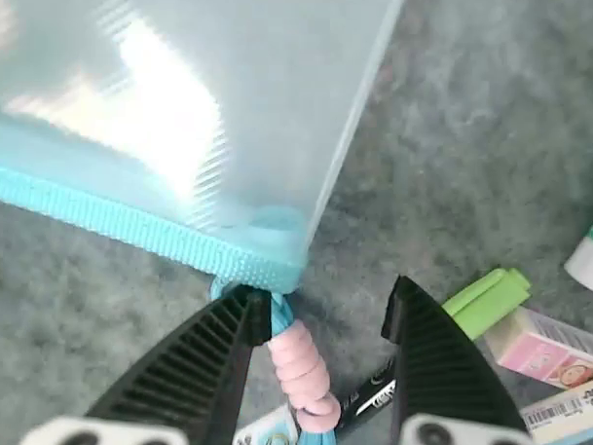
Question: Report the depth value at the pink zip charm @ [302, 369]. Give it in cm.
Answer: Around 13.6 centimetres.

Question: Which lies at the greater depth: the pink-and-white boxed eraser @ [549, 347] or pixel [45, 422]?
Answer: Pixel [45, 422] sits farther back.

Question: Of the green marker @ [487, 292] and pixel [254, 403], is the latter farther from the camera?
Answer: yes

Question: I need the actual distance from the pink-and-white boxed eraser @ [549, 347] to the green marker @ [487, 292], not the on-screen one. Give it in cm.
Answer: I'd say 2.5 centimetres.

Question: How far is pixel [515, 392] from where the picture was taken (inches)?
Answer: 6.6 inches.

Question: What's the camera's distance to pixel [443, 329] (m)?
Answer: 0.104 metres, roughly.

